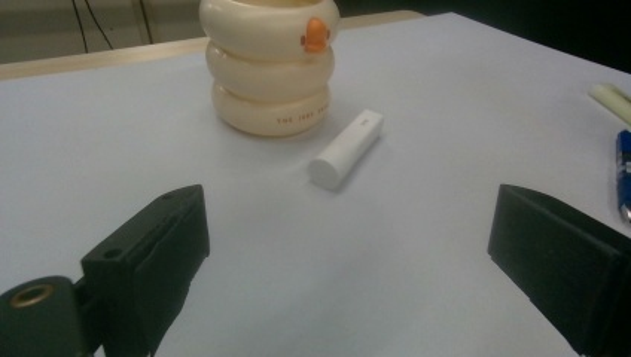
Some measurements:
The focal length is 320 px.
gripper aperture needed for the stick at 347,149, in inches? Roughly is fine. approx. 1in
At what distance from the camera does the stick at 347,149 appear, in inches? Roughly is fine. approx. 9in
